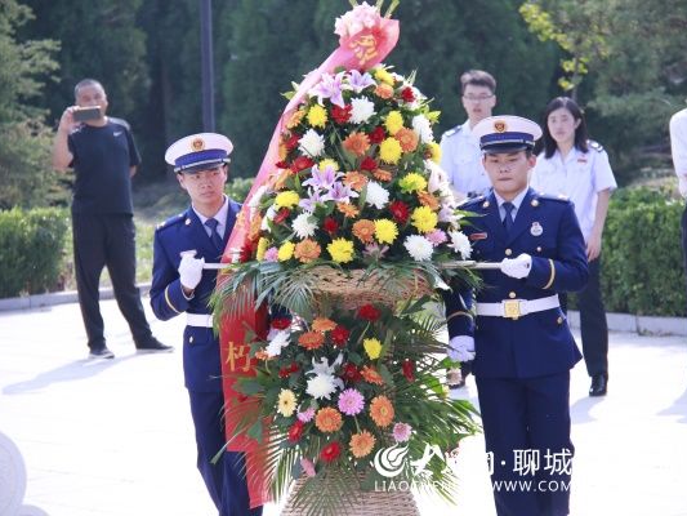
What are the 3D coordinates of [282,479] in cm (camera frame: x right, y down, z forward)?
(-22, 82, 837)

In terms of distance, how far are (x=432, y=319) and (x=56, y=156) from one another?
9.60 metres

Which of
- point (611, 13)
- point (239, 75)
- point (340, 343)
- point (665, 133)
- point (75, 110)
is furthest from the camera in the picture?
point (239, 75)

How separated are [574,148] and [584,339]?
1206 millimetres

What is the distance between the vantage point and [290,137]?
336 inches

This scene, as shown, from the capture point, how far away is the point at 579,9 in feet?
82.3

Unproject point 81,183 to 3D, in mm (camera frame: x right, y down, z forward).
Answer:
(-2069, -586, 17949)

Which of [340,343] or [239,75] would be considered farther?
[239,75]

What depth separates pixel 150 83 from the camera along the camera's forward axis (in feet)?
155

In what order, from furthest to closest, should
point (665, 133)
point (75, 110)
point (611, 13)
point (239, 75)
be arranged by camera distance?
point (239, 75) > point (665, 133) > point (611, 13) > point (75, 110)

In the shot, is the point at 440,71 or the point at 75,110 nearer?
the point at 75,110

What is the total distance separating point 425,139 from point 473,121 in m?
6.04

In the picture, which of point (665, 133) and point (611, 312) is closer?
point (611, 312)

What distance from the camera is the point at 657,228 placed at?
18376 mm

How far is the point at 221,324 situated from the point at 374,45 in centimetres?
121

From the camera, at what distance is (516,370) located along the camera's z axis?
8.74 metres

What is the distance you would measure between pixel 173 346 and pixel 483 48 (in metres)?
17.3

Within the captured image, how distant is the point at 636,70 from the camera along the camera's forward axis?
26559mm

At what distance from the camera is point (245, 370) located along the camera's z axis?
882 cm

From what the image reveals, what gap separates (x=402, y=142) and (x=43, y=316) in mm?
14361

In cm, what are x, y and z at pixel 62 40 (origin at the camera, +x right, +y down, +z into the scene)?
(-548, -424, 4428)

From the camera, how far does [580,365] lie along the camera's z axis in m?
16.6

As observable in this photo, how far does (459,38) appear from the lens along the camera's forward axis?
114 ft
